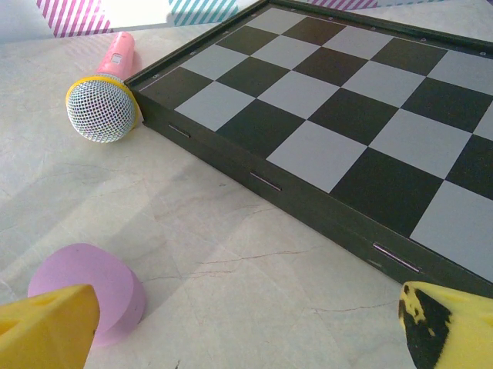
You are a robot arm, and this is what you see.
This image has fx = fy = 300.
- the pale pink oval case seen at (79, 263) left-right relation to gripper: left
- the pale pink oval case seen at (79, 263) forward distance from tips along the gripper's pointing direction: 5.4cm
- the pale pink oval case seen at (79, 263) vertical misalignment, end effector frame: down: 3.3cm
